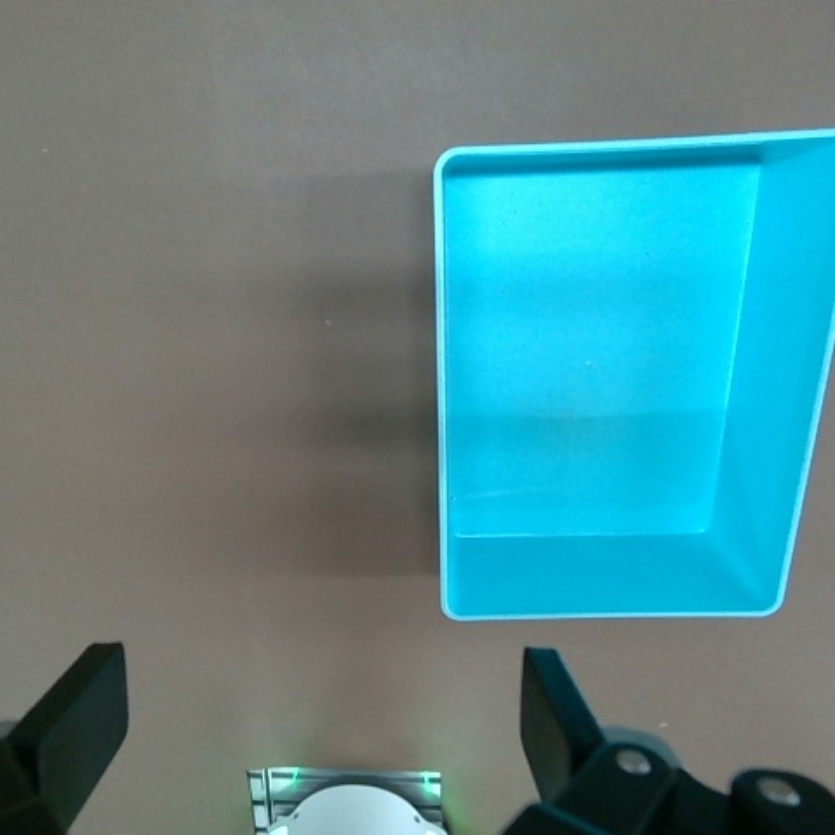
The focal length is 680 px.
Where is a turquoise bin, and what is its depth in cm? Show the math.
Position in the image: (639, 294)
Edge pixels: (439, 378), (827, 371)
Size in pixels = sqrt((827 - 439)^2 + (378 - 371)^2) = 388 px
True size: about 25.8 cm
Depth = focal length * true size / size in pixels = 680 * 25.8 / 388 = 45.2 cm
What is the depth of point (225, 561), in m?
0.60
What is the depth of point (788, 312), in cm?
44.3
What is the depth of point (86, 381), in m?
0.55
